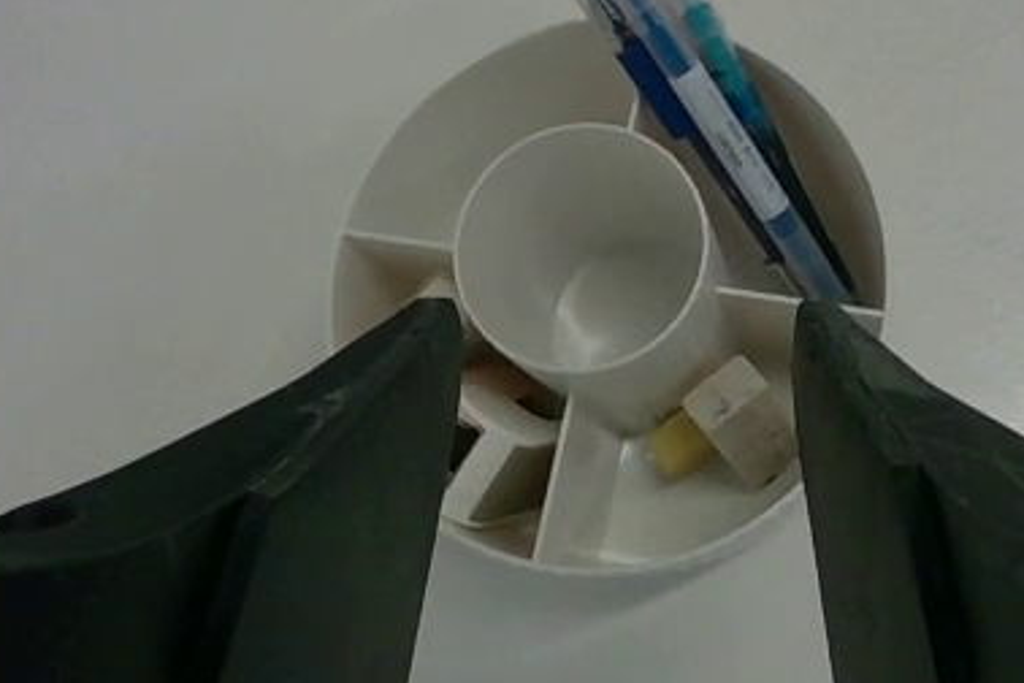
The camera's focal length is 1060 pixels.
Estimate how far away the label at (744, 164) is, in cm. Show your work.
Physical size: about 4.6 cm
Edges: (685, 74), (778, 214)
Size in the image = sqrt((778 - 685)^2 + (214 - 74)^2) = 168 px
Depth = focal length * physical size / size in the image = 1060 * 4.6 / 168 = 29.0 cm
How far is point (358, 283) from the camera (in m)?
0.290
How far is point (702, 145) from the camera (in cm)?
28.6
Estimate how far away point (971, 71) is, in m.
0.373
